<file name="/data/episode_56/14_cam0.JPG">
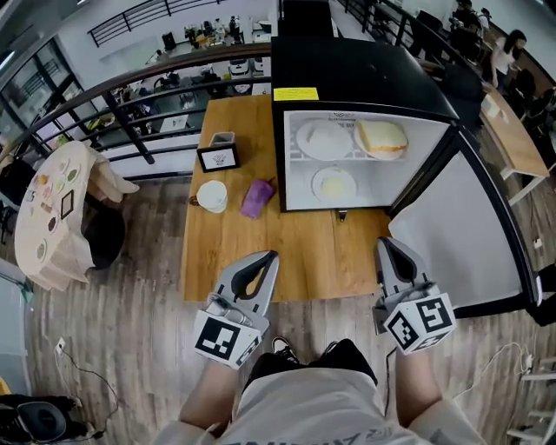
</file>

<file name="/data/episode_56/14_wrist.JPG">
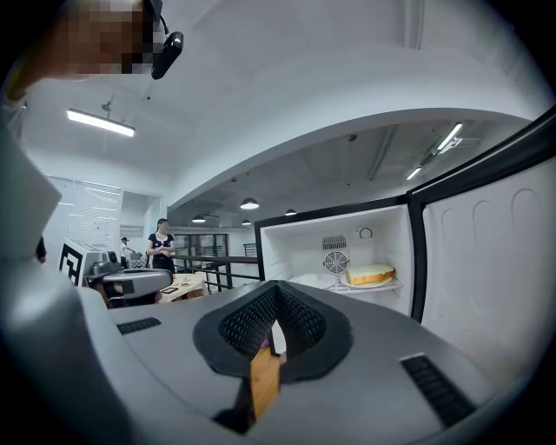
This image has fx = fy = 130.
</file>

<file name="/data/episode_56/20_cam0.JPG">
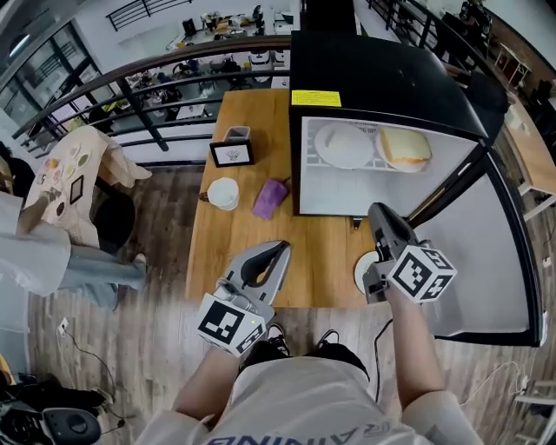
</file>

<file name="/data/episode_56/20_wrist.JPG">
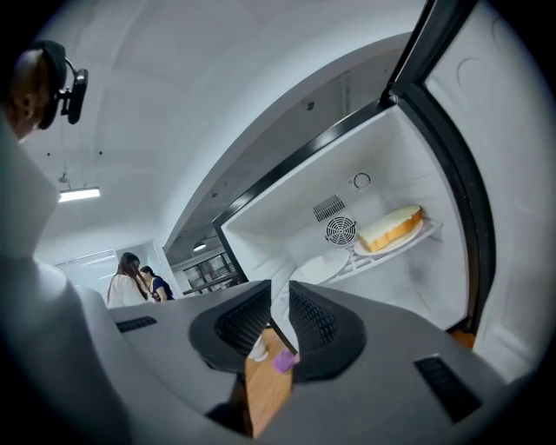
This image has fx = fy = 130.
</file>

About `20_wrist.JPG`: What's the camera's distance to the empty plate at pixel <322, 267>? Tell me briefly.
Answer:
Roughly 27.4 cm.
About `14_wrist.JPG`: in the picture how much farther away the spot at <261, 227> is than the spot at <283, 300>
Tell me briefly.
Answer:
The spot at <261, 227> sits 28.4 cm further back.
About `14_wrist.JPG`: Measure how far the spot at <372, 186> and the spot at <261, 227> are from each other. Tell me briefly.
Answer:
roughly 539.2 cm
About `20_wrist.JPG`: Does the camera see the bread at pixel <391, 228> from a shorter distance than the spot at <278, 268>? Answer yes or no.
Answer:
yes
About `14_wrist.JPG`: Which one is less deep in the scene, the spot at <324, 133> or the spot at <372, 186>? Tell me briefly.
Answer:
The spot at <324, 133>, I think.
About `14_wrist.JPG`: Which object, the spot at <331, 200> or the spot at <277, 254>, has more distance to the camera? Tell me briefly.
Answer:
The spot at <331, 200>, by depth.
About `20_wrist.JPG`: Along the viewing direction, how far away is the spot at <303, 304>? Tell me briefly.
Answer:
About 8.1 cm.
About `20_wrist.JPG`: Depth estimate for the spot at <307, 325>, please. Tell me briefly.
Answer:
Approximately 7.3 cm.
